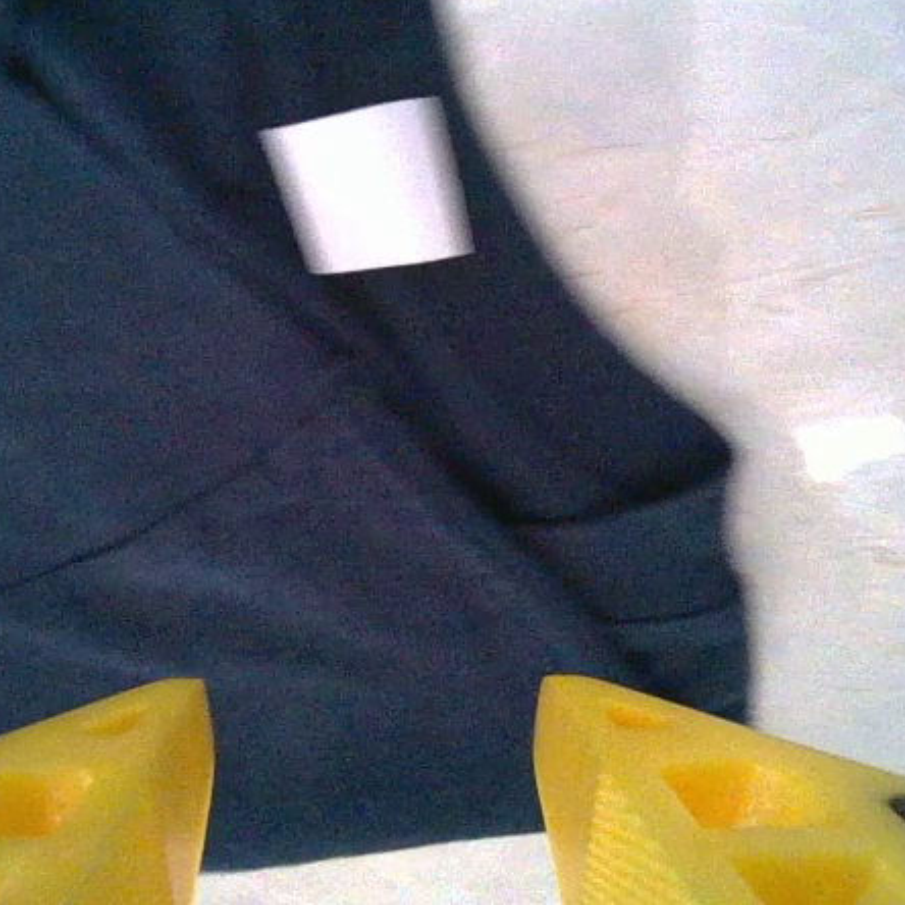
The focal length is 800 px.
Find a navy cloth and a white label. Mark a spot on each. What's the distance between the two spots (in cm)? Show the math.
Navy cloth: at (62, 447), depth ~ 16.7 cm
White label: at (369, 182), depth ~ 13.3 cm
Gap across the image ~ 7.8 cm
Depth gap = 16.7 - 13.3 = 3.4 cm
Distance = sqrt(gap across the image**2 + depth gap**2) = sqrt(7.8**2 + 3.4**2) = 8.5 cm
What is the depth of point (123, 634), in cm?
18.1
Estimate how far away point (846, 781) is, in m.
0.065
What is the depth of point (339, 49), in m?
0.126
